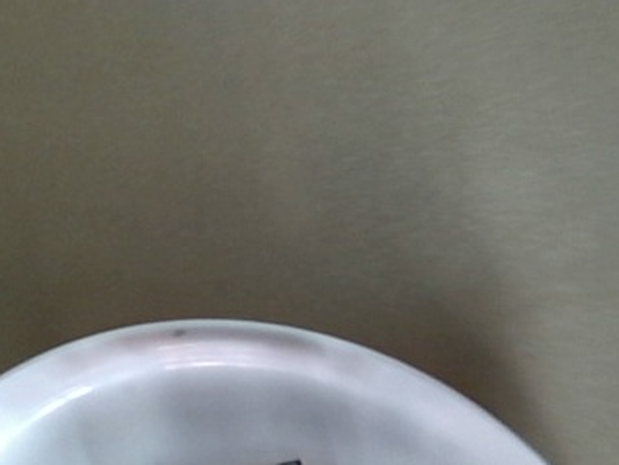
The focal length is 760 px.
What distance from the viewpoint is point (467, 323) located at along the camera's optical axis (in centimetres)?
16.5

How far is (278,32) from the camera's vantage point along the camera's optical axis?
0.574 ft

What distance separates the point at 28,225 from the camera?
17.8cm

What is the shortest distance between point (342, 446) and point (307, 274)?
0.039m

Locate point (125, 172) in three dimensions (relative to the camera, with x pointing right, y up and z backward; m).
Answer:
(-0.042, 0.013, -0.176)

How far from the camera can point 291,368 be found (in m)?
0.155

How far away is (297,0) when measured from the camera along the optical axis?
0.574 feet

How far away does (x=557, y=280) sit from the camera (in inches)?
6.43

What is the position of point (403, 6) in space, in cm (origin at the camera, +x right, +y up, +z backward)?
(2.0, 4.9, -17.2)

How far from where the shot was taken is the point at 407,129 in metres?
0.170

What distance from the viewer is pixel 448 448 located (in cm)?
15.1

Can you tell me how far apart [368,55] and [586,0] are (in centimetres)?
4.7

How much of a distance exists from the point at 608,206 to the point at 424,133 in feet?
0.138

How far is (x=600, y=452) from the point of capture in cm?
15.9

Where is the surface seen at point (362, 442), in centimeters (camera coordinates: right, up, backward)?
(1.1, -4.4, -15.4)

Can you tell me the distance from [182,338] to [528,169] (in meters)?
0.082

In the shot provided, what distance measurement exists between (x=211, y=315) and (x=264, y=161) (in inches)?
1.45

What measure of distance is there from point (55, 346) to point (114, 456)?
1.22 inches
